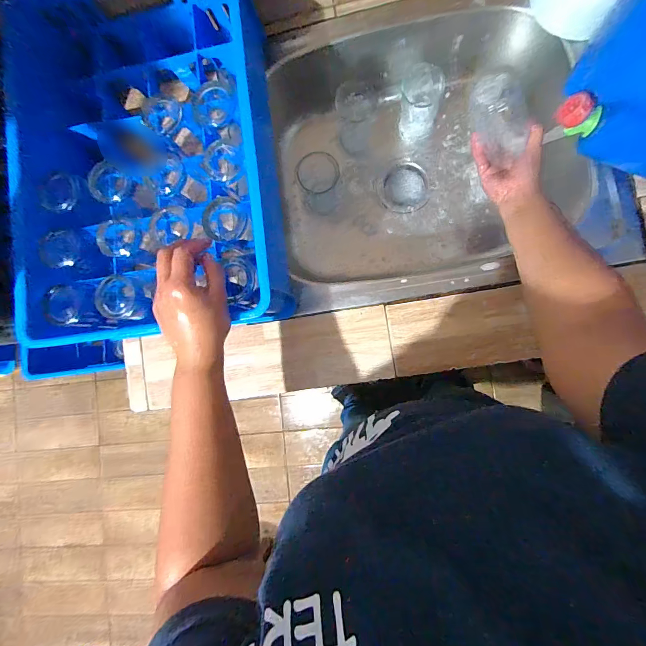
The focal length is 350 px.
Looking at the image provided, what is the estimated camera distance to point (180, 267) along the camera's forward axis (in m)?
0.377

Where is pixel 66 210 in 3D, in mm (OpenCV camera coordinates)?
(-354, -158, 497)

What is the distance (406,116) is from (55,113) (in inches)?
22.79

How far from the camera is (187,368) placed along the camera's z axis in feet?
1.285

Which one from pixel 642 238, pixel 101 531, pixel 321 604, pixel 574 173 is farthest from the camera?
pixel 101 531

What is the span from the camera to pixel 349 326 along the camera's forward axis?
53.8cm

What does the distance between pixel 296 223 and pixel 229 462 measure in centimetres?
45.5

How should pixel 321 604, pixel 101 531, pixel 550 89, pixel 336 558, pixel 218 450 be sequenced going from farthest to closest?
pixel 101 531
pixel 550 89
pixel 218 450
pixel 336 558
pixel 321 604

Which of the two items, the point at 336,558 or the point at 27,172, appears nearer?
the point at 336,558

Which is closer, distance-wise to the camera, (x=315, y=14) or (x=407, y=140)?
(x=315, y=14)

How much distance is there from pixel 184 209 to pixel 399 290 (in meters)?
0.331

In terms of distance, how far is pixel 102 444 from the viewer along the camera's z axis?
168.3 centimetres

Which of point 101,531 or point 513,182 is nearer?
point 513,182

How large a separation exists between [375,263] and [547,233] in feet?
1.026

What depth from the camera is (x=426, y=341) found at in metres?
0.520

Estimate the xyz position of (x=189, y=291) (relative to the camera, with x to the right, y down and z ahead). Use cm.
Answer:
(-13.8, -3.4, 37.4)

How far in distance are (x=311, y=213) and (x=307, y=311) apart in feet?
0.825

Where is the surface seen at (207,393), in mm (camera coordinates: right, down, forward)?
(-123, 74, 393)

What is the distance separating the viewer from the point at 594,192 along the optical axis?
47.9cm

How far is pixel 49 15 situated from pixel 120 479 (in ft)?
5.844

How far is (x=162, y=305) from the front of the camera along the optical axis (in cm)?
38.5

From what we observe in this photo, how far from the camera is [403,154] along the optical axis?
0.696 m

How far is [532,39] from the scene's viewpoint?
0.507 m
